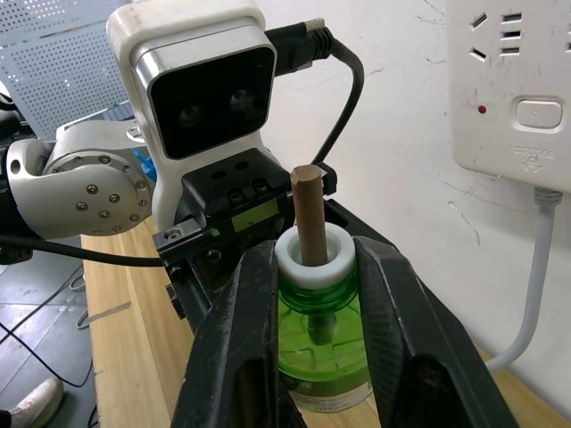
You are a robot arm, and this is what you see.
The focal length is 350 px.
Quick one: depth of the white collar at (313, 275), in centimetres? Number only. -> 8.7
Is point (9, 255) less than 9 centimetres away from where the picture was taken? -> No.
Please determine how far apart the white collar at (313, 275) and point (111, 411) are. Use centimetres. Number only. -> 28.8
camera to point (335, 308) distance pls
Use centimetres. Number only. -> 9.2
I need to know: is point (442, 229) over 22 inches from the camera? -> No.
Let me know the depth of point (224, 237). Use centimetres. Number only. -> 13.2
